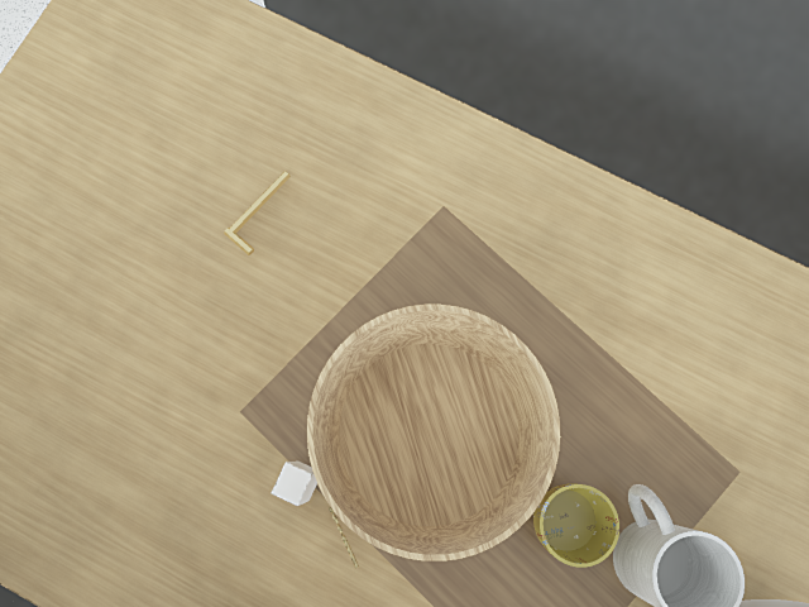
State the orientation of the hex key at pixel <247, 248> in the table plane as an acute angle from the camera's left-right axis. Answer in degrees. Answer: 49
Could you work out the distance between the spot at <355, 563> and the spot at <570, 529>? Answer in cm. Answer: 19
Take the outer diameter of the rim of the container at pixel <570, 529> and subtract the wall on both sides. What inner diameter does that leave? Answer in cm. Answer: 6
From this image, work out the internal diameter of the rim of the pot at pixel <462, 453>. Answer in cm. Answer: 18
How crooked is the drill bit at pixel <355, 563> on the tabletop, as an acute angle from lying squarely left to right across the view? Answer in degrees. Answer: 64
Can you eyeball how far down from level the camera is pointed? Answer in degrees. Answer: 78
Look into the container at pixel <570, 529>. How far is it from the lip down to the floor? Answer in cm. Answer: 5
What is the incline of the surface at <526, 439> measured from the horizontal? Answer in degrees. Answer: 81
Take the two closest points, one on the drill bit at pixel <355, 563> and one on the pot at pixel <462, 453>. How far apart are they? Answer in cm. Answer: 2
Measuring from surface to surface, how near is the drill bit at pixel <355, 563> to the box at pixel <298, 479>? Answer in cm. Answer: 2
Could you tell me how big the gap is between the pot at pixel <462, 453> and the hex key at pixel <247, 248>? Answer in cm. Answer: 15
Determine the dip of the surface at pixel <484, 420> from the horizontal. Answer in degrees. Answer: 0
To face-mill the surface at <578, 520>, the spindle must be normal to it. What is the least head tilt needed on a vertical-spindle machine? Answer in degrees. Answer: 0
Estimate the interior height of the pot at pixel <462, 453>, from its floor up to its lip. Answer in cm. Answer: 11
